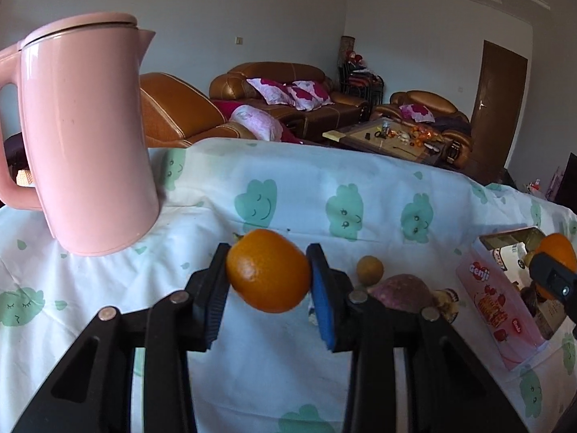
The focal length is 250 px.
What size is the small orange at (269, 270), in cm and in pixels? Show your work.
Real span ≈ 3.1 cm
Endpoints: (242, 298), (295, 245)
Span in the image = √((295 − 242)² + (298 − 245)²) = 75 px
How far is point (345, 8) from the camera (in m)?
3.613
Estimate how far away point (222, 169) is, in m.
0.274
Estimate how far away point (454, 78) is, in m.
2.911
